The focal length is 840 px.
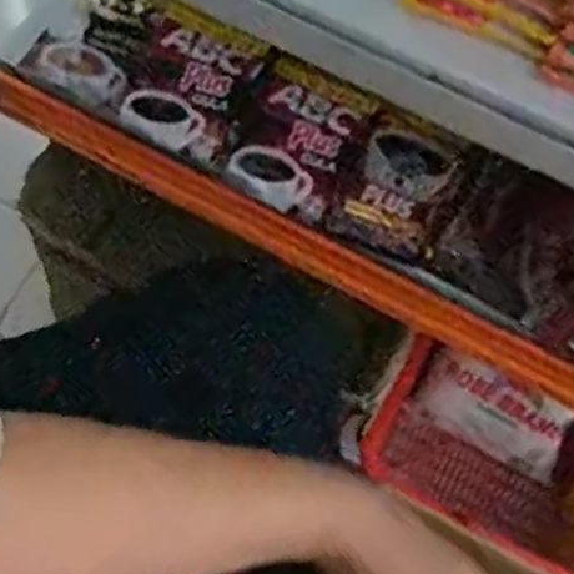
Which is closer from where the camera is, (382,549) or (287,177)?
(382,549)

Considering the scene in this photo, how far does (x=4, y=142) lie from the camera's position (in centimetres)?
108.6

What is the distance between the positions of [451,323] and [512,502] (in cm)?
31.4

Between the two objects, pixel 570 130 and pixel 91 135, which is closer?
pixel 570 130

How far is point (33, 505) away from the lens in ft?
1.19

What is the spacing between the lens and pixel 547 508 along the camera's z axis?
80.9cm

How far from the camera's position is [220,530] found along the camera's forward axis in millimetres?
385

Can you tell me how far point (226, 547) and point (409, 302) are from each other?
0.831ft

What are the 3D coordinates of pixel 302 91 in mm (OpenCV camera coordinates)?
(10, -133, 582)

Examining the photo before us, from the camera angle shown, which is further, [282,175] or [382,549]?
[282,175]

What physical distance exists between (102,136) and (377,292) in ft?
0.71

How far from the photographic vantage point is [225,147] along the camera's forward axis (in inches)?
22.54

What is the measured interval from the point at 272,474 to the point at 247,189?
234mm

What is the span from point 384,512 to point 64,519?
5.86 inches

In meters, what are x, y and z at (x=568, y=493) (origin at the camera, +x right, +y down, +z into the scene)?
(0.259, 0.192, 0.804)

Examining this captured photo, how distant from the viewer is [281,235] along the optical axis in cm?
58.0

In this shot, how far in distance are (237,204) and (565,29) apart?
251 millimetres

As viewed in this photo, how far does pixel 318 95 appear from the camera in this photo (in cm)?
58.2

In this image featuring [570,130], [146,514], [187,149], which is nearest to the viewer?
[146,514]

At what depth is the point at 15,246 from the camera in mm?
1130

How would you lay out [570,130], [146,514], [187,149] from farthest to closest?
[187,149] > [570,130] > [146,514]

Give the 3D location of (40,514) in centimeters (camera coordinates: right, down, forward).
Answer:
(-10.9, 10.1, 36.5)

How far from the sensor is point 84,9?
60.3 centimetres
